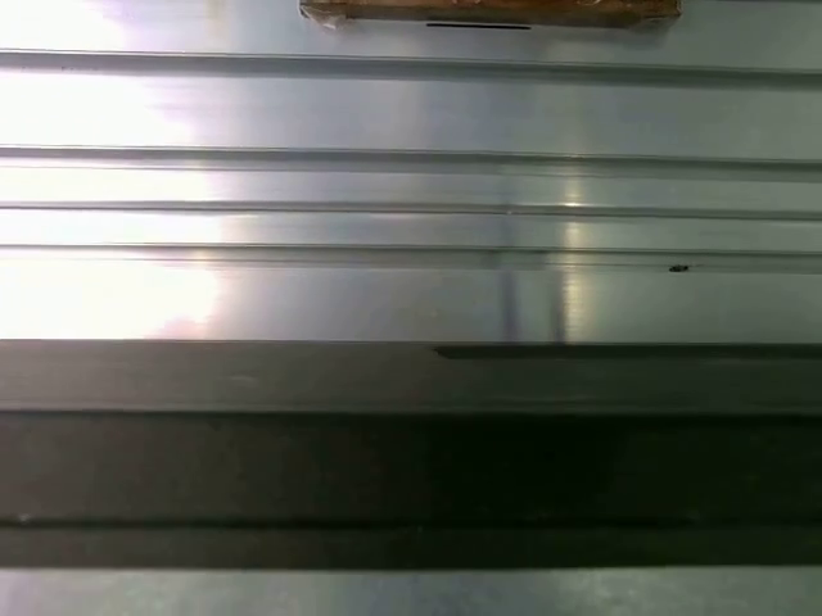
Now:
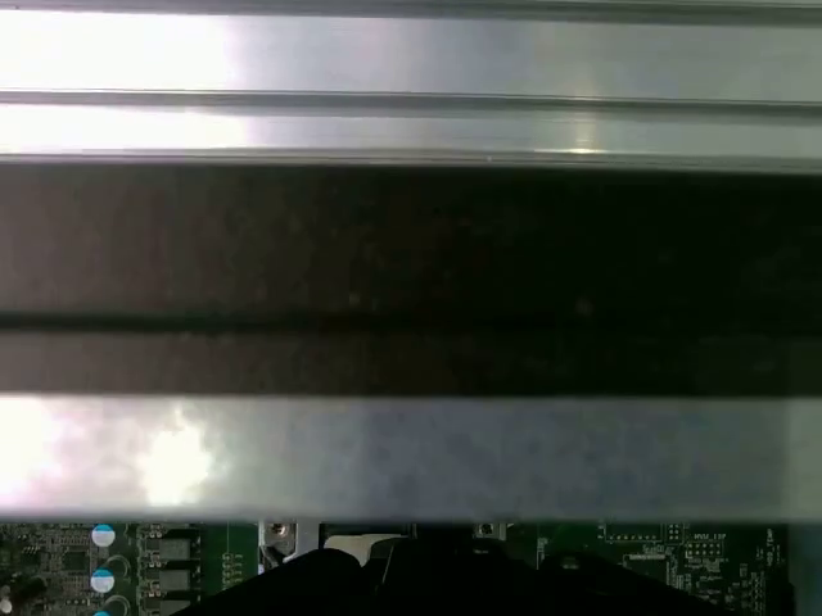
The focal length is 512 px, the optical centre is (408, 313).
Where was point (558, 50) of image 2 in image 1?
[562, 111]
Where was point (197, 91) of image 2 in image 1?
[206, 150]
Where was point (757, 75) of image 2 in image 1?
[752, 136]
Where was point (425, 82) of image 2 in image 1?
[433, 142]
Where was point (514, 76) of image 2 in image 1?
[520, 136]
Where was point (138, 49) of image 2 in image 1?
[148, 109]
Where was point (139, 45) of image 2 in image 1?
[149, 105]
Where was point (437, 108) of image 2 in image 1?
[444, 167]
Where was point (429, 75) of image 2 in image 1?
[437, 135]
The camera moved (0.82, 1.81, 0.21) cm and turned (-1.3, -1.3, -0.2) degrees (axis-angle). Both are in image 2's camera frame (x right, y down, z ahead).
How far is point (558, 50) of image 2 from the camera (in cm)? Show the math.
Same point in image 1: (562, 111)
Lens distortion: small
With the camera's turn undone = (562, 111) rotated by (1.3, 1.3, 0.2) degrees = (577, 97)
Shift in y = 97 - 50 = 47 px
Pixels from centre = 97 - 313 = -216 px
Depth = (focal length * move down - pixels from centre * move ahead) / shift = (512 * 1.81 - (-216) * 0.21) / 47 = (926.72 - (-45.36)) / 47 = 972.08 / 47 = 20.7 cm
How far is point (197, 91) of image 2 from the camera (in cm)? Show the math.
Same point in image 1: (206, 150)
Lens distortion: small
With the camera's turn undone = (206, 150) rotated by (1.3, 1.3, 0.2) degrees = (218, 138)
Shift in y = 138 - 91 = 47 px
Pixels from centre = 138 - 313 = -175 px
Depth = (focal length * move down - pixels from centre * move ahead) / shift = (512 * 1.81 - (-175) * 0.21) / 47 = (926.72 - (-36.75)) / 47 = 963.47 / 47 = 20.5 cm
